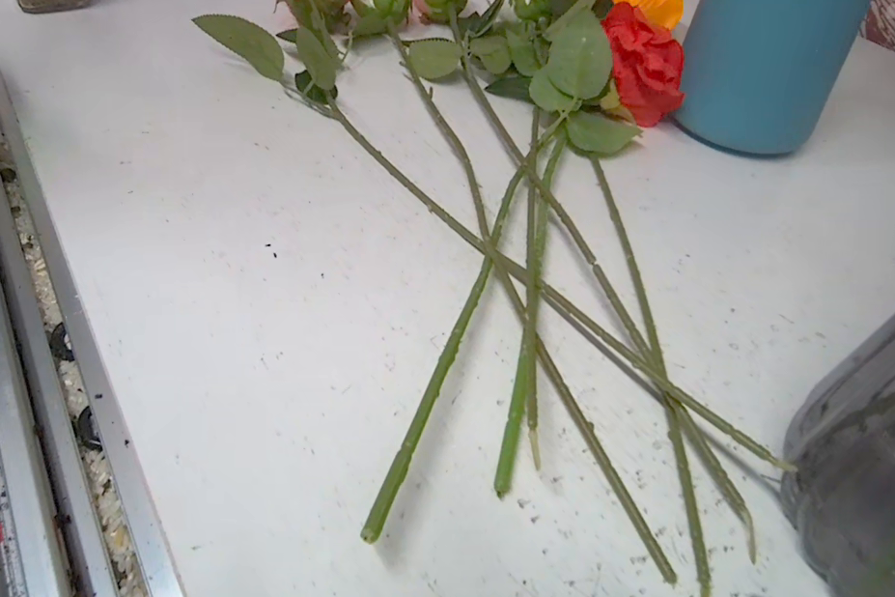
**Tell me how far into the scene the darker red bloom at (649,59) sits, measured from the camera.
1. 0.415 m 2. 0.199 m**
1. 0.415 m

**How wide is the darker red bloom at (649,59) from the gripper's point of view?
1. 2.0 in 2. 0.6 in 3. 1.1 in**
1. 2.0 in

